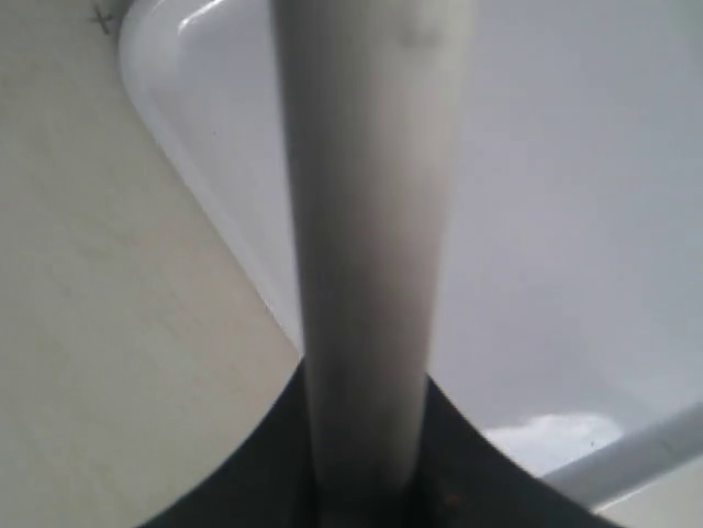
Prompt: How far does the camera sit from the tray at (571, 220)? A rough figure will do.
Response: ~21 centimeters

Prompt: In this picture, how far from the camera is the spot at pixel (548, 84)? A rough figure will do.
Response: ~20 centimeters

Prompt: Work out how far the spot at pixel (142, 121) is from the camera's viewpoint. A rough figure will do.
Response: ~20 centimeters

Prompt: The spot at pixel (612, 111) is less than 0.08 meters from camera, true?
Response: No

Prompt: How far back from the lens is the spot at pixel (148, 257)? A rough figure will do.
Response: ~21 centimeters

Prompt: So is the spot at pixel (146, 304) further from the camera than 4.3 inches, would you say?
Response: Yes

